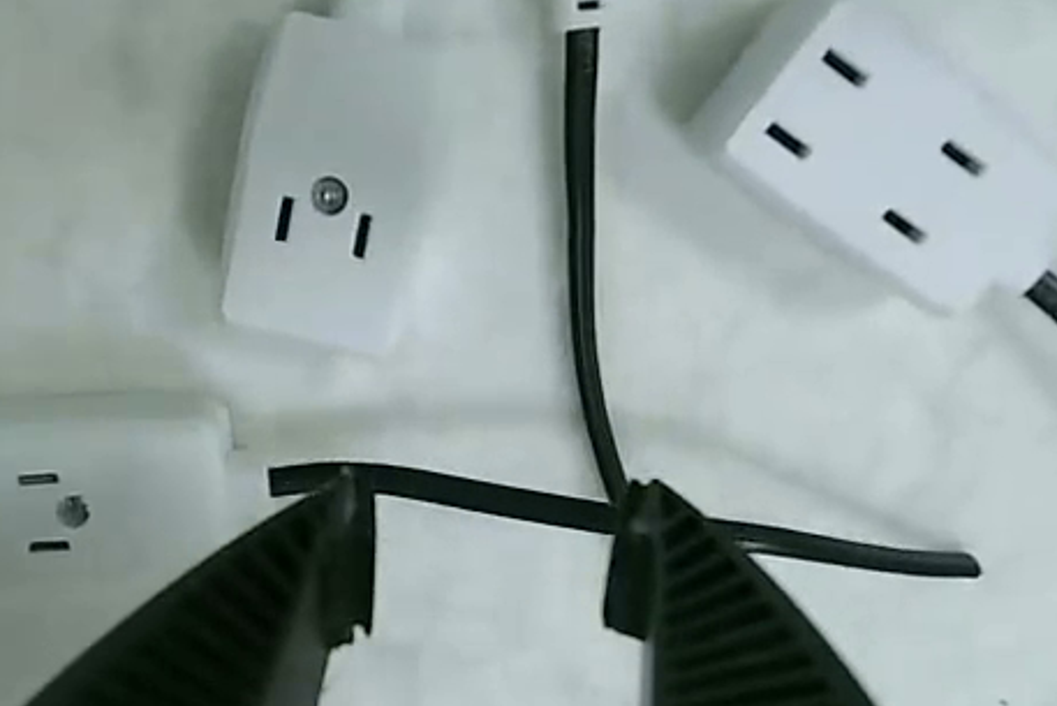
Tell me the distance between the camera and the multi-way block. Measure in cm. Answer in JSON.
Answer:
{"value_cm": 15.2}
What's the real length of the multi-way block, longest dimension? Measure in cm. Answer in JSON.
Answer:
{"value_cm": 5.7}
